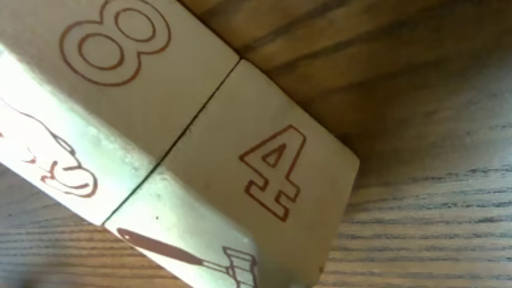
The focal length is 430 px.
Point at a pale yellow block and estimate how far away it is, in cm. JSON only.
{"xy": [233, 213], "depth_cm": 6.9}
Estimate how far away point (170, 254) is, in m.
0.077
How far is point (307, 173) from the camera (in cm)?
7.9
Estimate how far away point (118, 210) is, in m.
0.073
